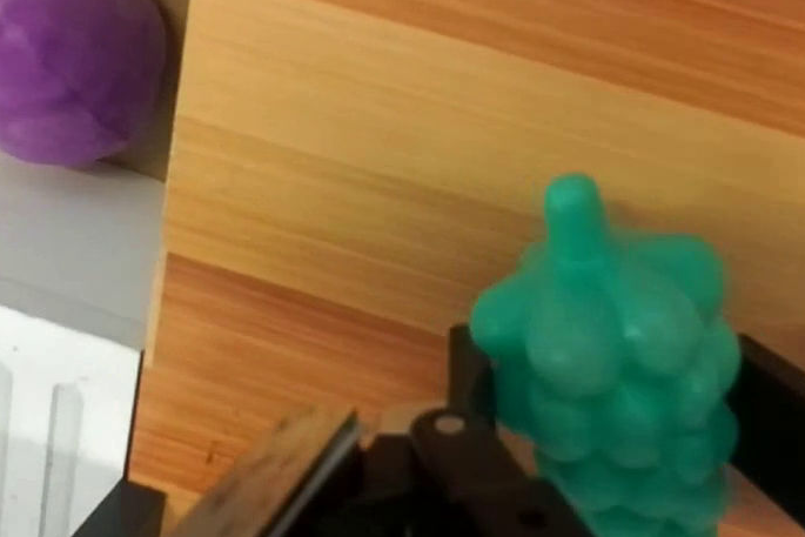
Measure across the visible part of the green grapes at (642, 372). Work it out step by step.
Real span ≈ 4.0 cm
Edges: (495, 368), (734, 375)
Span in the image = √((734 − 495)² + (375 − 368)²) = 239 px
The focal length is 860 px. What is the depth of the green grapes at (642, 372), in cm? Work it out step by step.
Distance = focal length × real span / span in the image = 860 × 4.0 / 239 = 14.4 cm
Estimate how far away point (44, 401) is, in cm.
20.6
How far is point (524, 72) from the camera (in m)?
0.16
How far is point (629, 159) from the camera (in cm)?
16.6
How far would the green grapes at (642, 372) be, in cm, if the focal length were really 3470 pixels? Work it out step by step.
Distance = focal length × real span / span in the image = 3470 × 4.0 / 239 = 58.1 cm
